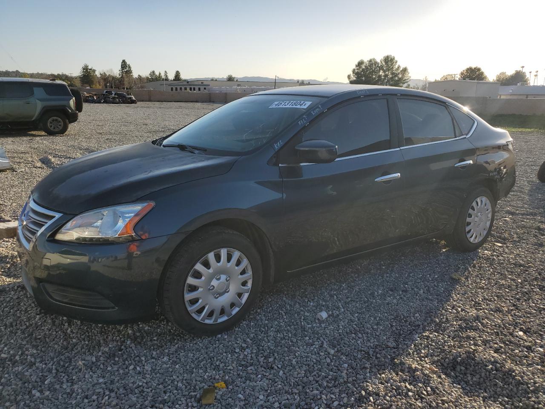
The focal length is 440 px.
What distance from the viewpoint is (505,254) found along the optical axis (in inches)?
188

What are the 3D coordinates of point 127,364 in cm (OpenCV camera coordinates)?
(-92, 101, 275)

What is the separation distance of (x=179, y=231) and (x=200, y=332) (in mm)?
753

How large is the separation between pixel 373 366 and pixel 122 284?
5.45 feet

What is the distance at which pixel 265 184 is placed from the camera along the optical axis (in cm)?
316

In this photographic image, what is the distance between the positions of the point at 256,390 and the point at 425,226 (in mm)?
2512

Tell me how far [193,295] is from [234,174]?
0.87 metres

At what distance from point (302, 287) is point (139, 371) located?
1.65 m

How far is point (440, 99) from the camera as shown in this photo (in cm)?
454

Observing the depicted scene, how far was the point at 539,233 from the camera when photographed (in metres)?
5.45

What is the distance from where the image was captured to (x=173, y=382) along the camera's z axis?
260 cm

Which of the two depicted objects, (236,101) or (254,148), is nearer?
(254,148)

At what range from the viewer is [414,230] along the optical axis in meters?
4.20

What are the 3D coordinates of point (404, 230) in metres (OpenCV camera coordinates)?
(1.24, 0.25, 4.09)

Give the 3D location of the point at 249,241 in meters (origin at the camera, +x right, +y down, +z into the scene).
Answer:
(-0.17, 0.26, 3.10)

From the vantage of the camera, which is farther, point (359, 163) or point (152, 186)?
point (359, 163)

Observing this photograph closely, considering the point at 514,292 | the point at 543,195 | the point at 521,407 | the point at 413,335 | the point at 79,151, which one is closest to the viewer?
the point at 521,407

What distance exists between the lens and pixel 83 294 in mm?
2709

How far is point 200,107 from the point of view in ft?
127

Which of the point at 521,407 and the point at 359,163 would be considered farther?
the point at 359,163

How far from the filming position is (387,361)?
9.33 feet

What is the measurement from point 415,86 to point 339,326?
250 feet

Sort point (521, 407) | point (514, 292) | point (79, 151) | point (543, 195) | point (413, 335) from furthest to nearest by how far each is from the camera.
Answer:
point (79, 151)
point (543, 195)
point (514, 292)
point (413, 335)
point (521, 407)
